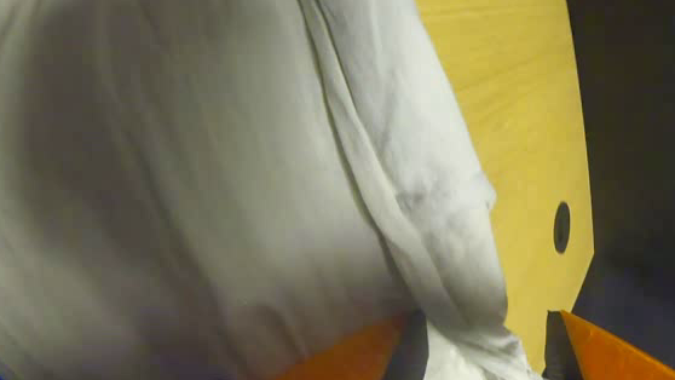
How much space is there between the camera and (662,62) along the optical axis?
30.9 centimetres

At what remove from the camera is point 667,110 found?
329 millimetres

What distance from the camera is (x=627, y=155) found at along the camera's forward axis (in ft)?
1.330

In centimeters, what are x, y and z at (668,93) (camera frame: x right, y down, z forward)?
(38.1, -12.7, 31.8)

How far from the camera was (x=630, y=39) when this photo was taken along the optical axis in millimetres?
332

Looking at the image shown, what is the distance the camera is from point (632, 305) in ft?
1.588

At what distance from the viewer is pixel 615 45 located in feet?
1.164

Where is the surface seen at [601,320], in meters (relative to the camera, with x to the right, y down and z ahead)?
(0.447, 0.290, 0.548)

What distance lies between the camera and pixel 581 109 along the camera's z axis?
44.4cm

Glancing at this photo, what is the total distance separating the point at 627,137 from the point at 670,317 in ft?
1.190

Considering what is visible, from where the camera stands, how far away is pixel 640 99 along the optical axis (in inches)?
14.01

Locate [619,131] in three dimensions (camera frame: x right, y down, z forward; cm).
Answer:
(36.4, -8.4, 40.1)

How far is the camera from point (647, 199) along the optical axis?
0.402 metres
